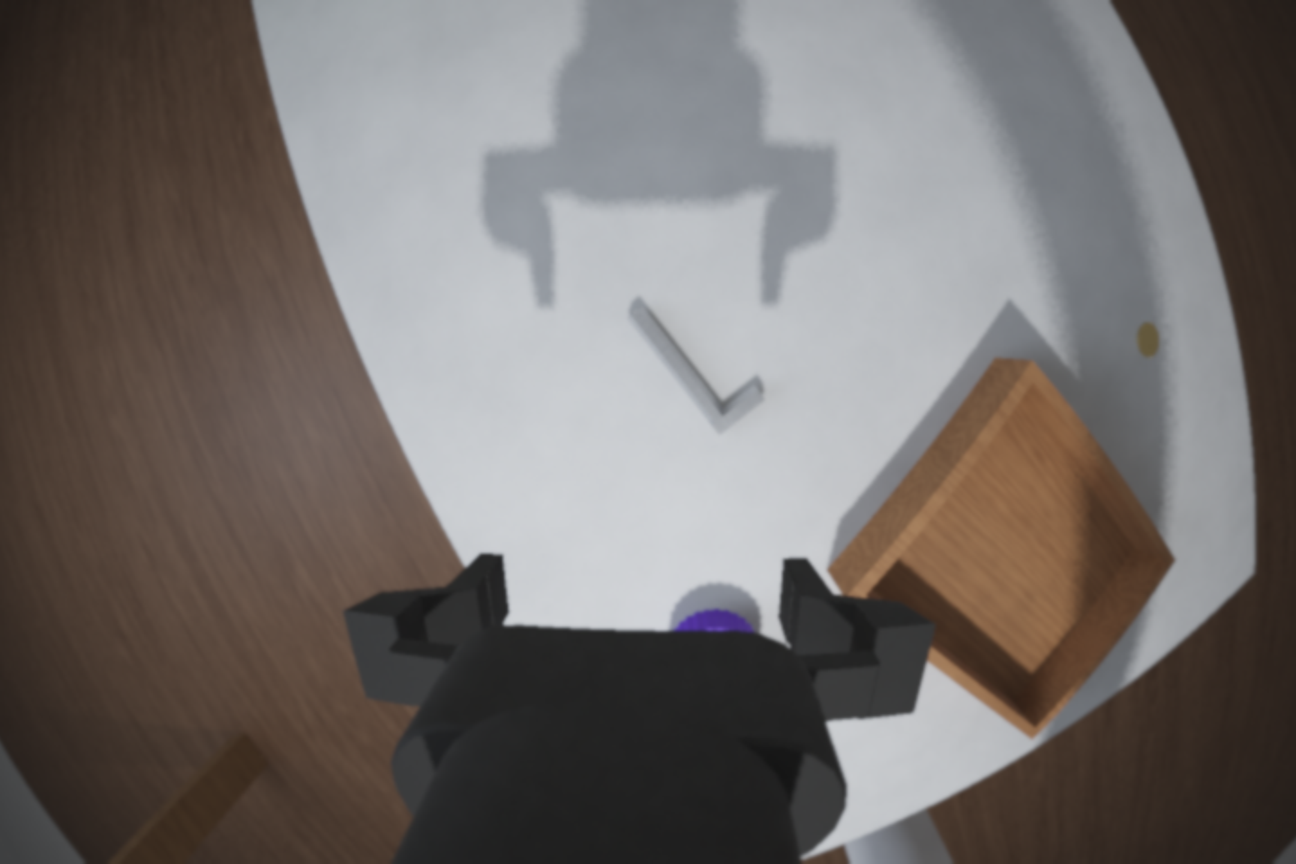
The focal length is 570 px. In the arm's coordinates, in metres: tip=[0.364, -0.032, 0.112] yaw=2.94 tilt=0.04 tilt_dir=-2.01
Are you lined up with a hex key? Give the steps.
Hex key: at (692, 380)
Going straight down, the gripper lands at: (653, 492)
Gap right in the image ≈ 0.017 m
Gap up in the image ≈ 0.052 m
Image right, in the arm's axes = (cos(yaw), sin(yaw)) = (cos(2.94), sin(2.94)) = (-0.980, 0.200)
Image up, in the arm's axes = (-sin(yaw), cos(yaw)) = (-0.200, -0.980)
Move = gap right * image right + gap up * image up = 0.017 * (-0.980, 0.200) + 0.052 * (-0.200, -0.980) = (-0.027, -0.048) m
New position = tip + move = (0.364, -0.032) + (-0.027, -0.048) = (0.337, -0.080) m
Length of the move = sqrt((-0.027)^2 + (-0.048)^2) = 0.055 m
Lined up (within 0.02 m)? 0.055 >= 0.02, so no
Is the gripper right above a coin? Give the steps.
Coin: at (1147, 339)
Going straight down, the gripper lands at: (653, 492)
Gap right in the image ≈ 0.290 m
Gap up in the image ≈ 0.086 m
Image right, in the arm's axes = (cos(yaw), sin(yaw)) = (cos(2.94), sin(2.94)) = (-0.980, 0.200)
Image up, in the arm's axes = (-sin(yaw), cos(yaw)) = (-0.200, -0.980)
Move = gap right * image right + gap up * image up = 0.290 * (-0.980, 0.200) + 0.086 * (-0.200, -0.980) = (-0.301, -0.026) m
New position = tip + move = (0.364, -0.032) + (-0.301, -0.026) = (0.063, -0.058) m
Length of the move = sqrt((-0.301)^2 + (-0.026)^2) = 0.302 m
Lined up (within 0.02 m)? 0.302 >= 0.02, so no
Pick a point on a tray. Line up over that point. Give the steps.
Tray: at (1012, 548)
Going straight down, the gripper lands at: (653, 492)
Gap right in the image ≈ 0.195 m
Gap up in the image ≈ -0.035 m
Image right, in the arm's axes = (cos(yaw), sin(yaw)) = (cos(2.94), sin(2.94)) = (-0.980, 0.200)
Image up, in the arm's axes = (-sin(yaw), cos(yaw)) = (-0.200, -0.980)
Move = gap right * image right + gap up * image up = 0.195 * (-0.980, 0.200) + (-0.035) * (-0.200, -0.980) = (-0.184, 0.073) m
New position = tip + move = (0.364, -0.032) + (-0.184, 0.073) = (0.180, 0.041) m
Length of the move = sqrt((-0.184)^2 + 0.073^2) = 0.198 m
Already lined up (within 0.02 m)? 0.198 >= 0.02, so no
